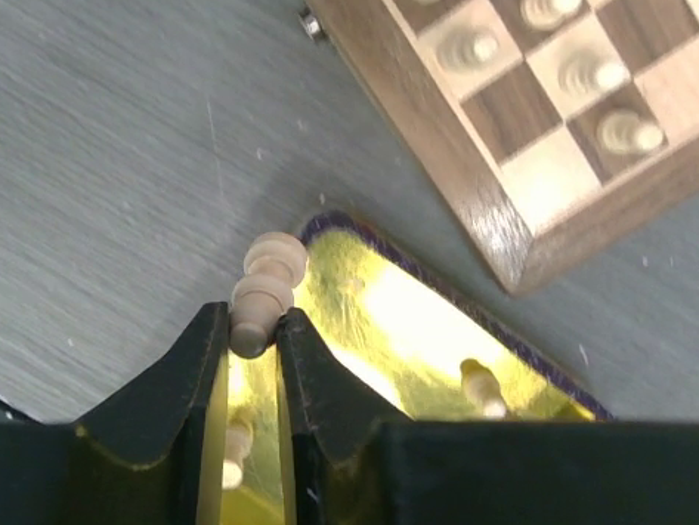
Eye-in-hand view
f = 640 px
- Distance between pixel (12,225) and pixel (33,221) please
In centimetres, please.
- 1.0 centimetres
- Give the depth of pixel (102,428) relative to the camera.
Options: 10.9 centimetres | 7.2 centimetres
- 7.2 centimetres
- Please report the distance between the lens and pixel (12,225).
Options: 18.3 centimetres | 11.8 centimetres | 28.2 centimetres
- 28.2 centimetres
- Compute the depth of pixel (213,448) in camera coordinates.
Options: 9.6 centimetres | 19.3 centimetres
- 9.6 centimetres
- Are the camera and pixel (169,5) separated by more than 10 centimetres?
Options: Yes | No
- Yes
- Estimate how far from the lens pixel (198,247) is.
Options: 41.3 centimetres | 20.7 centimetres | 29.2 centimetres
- 29.2 centimetres
